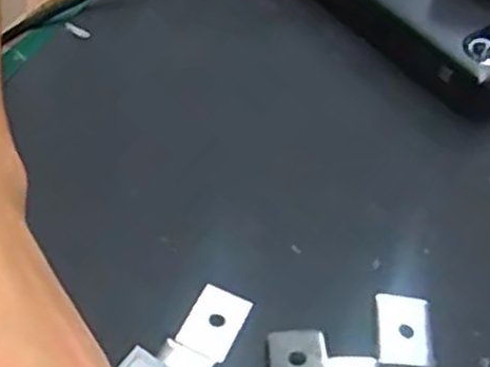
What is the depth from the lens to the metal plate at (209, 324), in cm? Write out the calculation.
Edges: (230, 292), (197, 352)
Physical span parallel to the image plane ≈ 2.5 cm
Span in the image = √((230 - 197)² + (352 - 292)²) = 68 px
Focal length ≈ 800 px
Distance from the camera = focal length · physical span / span in the image = 800 · 2.5 / 68 = 29.4 cm
